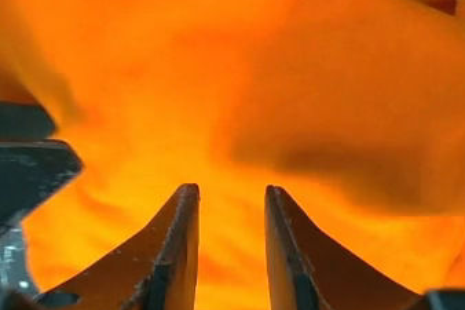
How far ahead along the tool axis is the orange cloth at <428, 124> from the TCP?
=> The approach depth from the fingertips to the orange cloth at <428, 124> is about 7 millimetres.
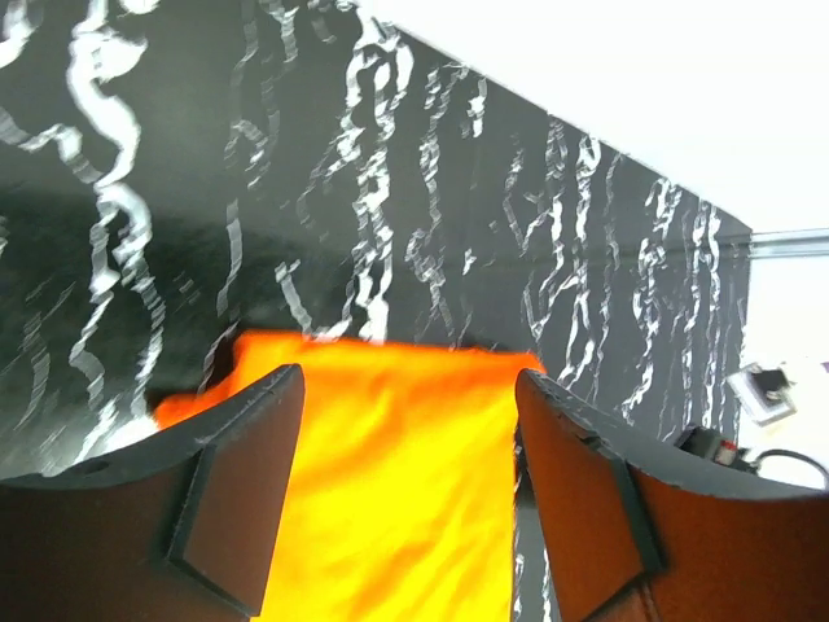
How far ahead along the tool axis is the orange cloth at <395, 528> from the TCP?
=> The approach depth from the fingertips to the orange cloth at <395, 528> is about 9 millimetres.
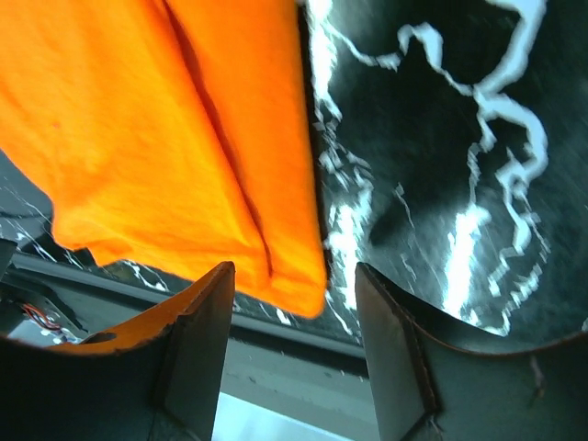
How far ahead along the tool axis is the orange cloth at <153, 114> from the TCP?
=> The approach depth from the fingertips to the orange cloth at <153, 114> is about 37 millimetres.
